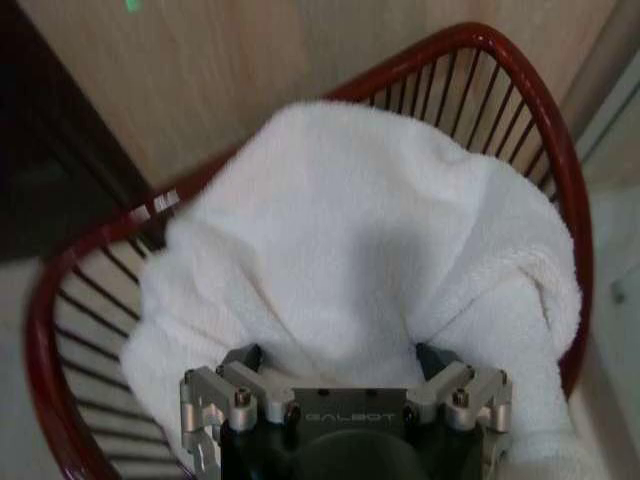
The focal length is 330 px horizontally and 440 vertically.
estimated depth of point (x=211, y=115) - 13 inches
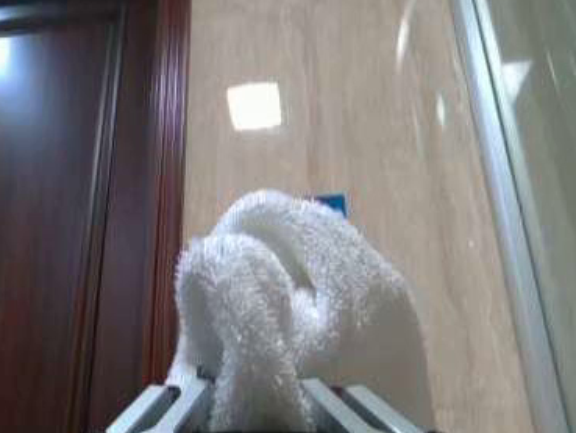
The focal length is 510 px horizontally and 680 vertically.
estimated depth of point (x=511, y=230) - 32 inches
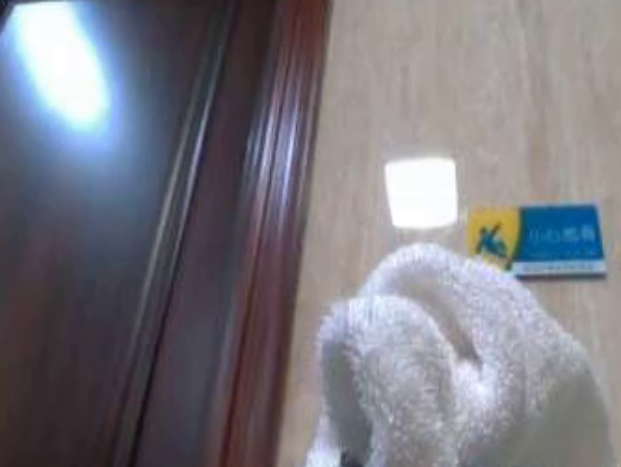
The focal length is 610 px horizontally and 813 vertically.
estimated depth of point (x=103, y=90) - 37 inches
